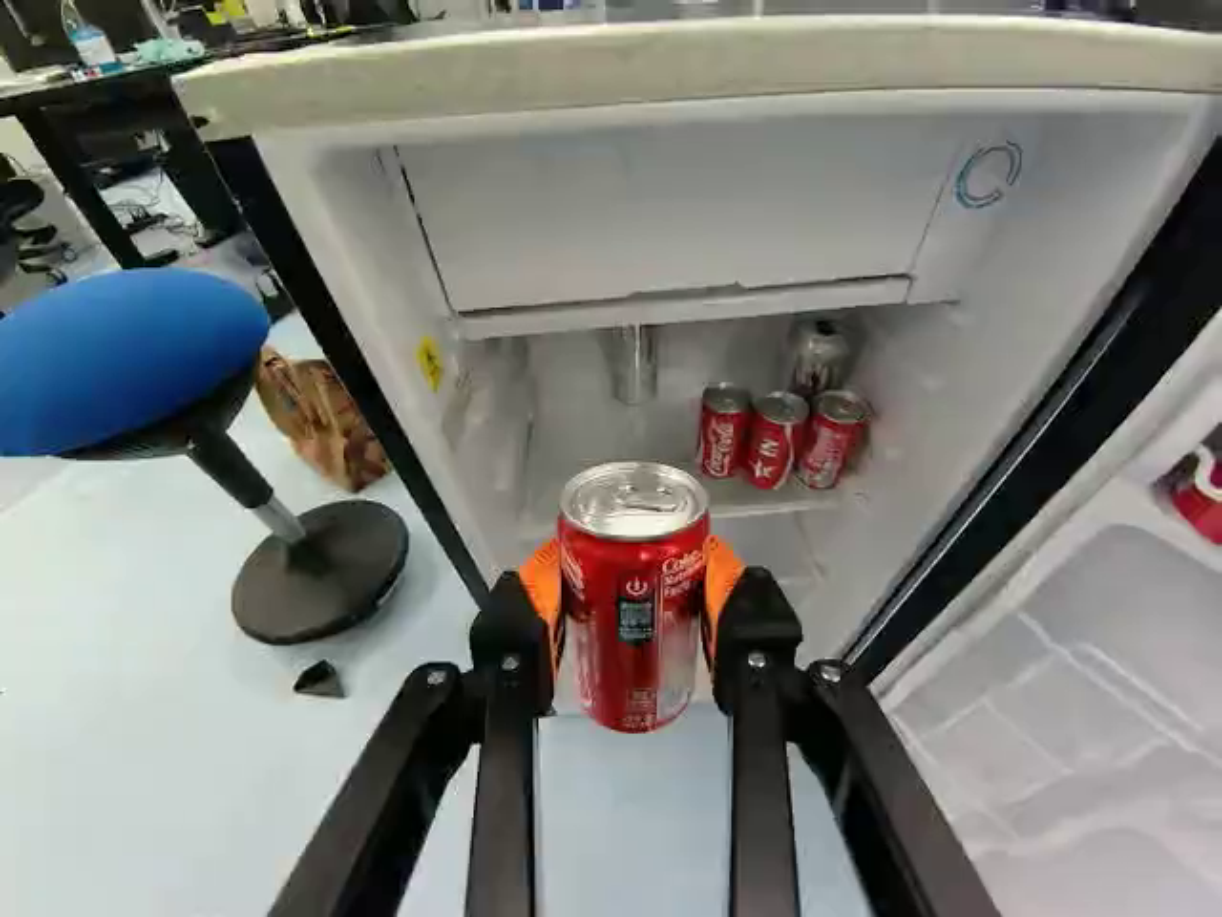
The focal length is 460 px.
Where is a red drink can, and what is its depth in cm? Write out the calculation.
Location: (774, 440)
Edges: (767, 487), (784, 393)
Size in the image = √((784 - 767)² + (487 - 393)²) = 96 px
True size ≈ 10.6 cm
Distance = focal length × true size / size in the image = 460 × 10.6 / 96 = 50.8 cm
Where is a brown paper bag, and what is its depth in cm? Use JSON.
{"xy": [312, 409], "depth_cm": 101.0}
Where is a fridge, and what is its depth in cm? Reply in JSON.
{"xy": [1003, 234], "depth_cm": 30.0}
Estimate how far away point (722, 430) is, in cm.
49.1
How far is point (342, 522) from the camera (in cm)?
91.1
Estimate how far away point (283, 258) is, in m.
0.21
